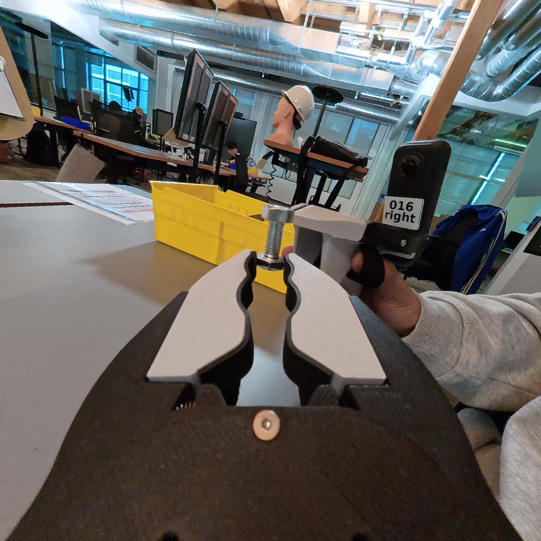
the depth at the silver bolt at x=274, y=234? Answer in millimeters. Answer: 134 millimeters
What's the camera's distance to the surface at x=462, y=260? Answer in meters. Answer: 1.702 meters
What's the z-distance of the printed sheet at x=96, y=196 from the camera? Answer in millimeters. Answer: 564 millimeters
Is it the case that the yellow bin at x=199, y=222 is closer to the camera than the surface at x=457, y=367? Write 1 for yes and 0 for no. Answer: 0
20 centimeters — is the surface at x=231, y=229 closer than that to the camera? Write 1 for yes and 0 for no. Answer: 0
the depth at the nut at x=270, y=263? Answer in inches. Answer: 5.4 inches
